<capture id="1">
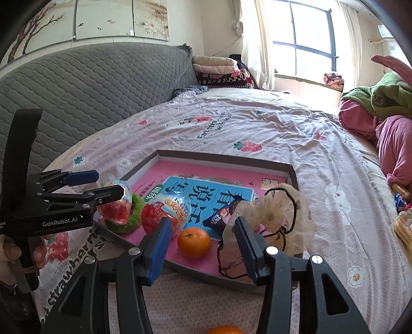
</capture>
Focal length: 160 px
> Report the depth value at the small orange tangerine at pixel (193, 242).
162 millimetres
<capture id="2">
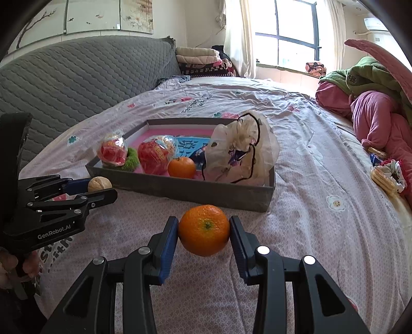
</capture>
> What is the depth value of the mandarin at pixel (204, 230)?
105 millimetres
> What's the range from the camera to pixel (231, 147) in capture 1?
402 millimetres
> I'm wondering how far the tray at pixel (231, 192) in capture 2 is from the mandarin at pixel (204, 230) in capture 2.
76 millimetres
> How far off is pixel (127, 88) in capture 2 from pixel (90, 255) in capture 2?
1145 millimetres
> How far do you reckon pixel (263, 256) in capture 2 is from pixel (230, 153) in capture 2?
140 millimetres
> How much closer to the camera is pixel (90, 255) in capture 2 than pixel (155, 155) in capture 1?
228 millimetres
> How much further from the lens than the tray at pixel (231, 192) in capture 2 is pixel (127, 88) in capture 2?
728 millimetres
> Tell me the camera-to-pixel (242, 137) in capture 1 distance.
437 millimetres
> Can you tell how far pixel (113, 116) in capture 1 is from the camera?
757 millimetres
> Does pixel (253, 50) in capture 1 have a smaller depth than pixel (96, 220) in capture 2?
Nope
